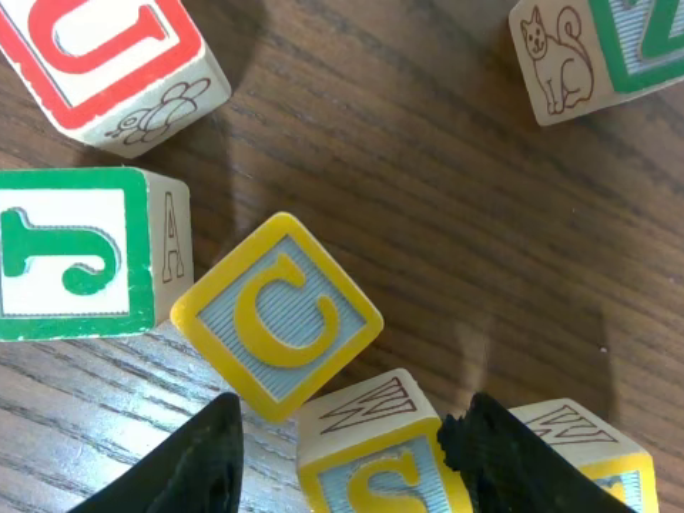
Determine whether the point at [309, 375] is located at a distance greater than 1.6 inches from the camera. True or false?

True.

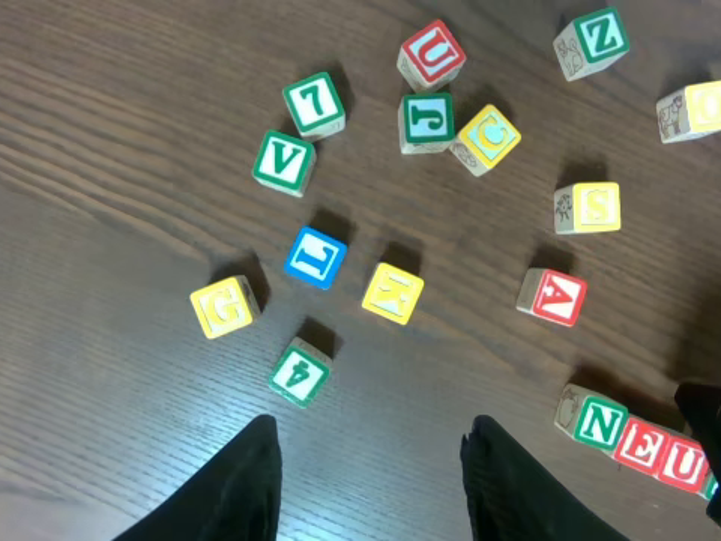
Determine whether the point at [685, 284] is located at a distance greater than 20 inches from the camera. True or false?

False.

